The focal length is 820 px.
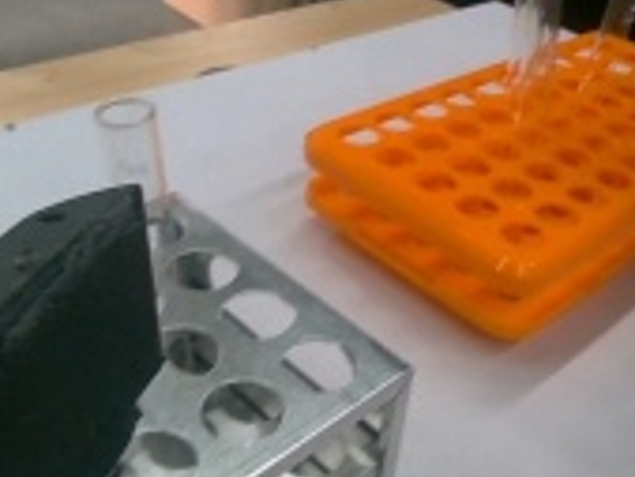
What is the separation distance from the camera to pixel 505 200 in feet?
1.033

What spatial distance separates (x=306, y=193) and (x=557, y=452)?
156 mm

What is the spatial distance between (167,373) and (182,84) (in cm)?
31.3

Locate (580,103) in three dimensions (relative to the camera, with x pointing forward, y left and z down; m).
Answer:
(0.394, -0.132, -0.068)

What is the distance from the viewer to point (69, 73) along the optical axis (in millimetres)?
527

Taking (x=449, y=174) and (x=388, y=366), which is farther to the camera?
(x=449, y=174)

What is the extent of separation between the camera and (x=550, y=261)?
0.286 metres

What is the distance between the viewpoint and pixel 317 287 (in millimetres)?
341

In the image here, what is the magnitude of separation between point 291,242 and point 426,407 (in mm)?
108

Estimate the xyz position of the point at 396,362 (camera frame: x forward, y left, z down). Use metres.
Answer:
(0.205, -0.020, 0.031)

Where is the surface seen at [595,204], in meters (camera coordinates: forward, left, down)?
(0.325, -0.115, -0.014)

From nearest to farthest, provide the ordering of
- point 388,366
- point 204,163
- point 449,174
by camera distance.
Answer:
point 388,366, point 449,174, point 204,163

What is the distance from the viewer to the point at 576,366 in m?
0.311

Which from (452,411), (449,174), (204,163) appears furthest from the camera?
(204,163)

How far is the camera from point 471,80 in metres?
0.405

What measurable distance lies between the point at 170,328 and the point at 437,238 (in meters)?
0.127

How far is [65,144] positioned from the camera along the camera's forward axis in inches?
16.51

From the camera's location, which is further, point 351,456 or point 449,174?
point 449,174

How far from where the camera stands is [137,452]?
179 millimetres

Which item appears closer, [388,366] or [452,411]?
[388,366]

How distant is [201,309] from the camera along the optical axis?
21.5cm

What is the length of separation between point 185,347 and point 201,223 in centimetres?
4.8
